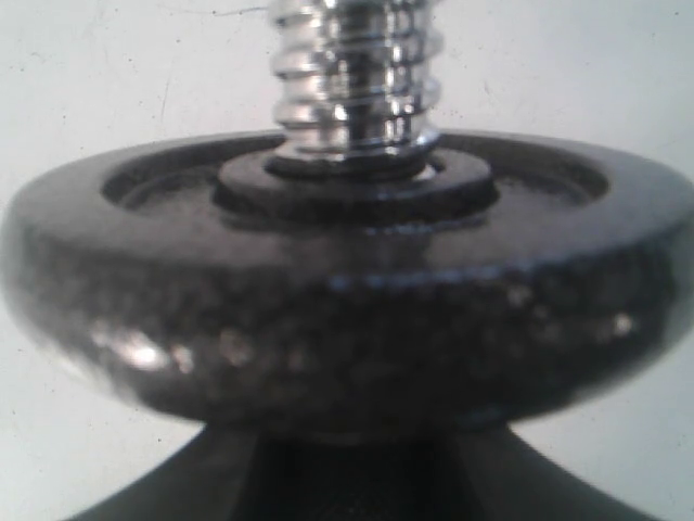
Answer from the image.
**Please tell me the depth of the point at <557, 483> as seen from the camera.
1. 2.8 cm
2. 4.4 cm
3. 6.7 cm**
3

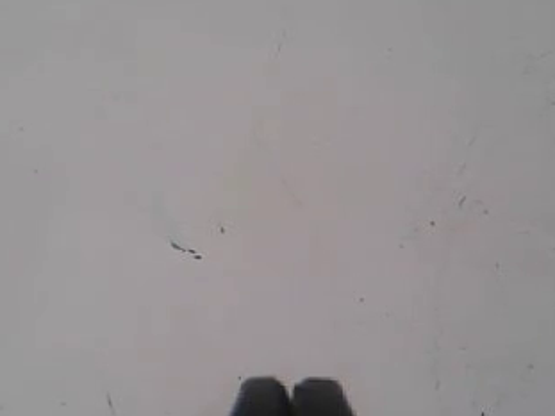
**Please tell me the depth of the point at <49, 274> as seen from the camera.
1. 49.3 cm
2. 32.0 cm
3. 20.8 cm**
2

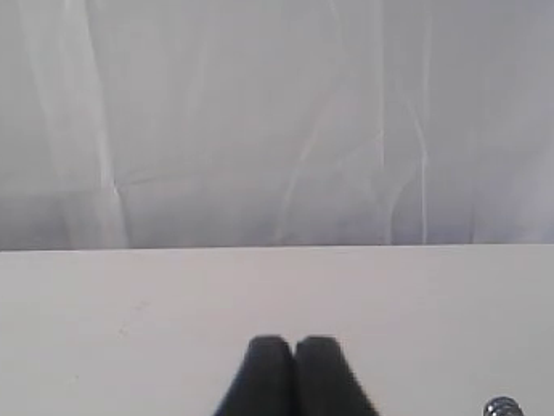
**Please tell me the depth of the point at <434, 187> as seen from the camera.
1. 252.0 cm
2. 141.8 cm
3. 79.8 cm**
3

